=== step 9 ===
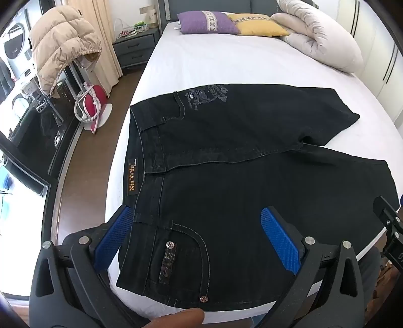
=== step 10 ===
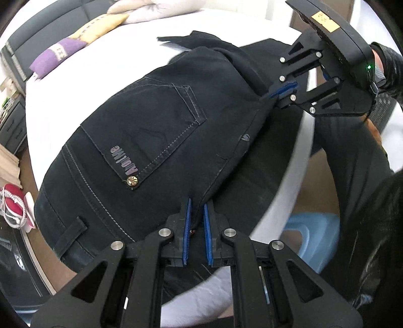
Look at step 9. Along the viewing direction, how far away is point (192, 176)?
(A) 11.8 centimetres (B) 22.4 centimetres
(B) 22.4 centimetres
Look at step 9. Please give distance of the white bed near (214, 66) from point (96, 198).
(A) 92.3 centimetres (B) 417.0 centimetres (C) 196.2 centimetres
(A) 92.3 centimetres
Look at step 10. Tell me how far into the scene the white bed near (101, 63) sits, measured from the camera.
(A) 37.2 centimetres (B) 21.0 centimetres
(A) 37.2 centimetres
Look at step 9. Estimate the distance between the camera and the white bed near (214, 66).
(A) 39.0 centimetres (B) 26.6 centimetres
(A) 39.0 centimetres
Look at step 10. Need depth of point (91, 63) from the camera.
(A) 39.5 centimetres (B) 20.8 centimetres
(A) 39.5 centimetres
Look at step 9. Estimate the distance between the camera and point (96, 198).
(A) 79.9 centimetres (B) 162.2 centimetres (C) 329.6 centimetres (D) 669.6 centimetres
(A) 79.9 centimetres
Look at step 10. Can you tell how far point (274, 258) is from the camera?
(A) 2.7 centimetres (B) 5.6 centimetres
(B) 5.6 centimetres
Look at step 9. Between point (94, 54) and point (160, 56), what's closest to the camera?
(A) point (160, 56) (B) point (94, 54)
(A) point (160, 56)
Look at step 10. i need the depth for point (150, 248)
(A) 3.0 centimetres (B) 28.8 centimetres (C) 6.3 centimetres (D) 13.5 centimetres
(C) 6.3 centimetres
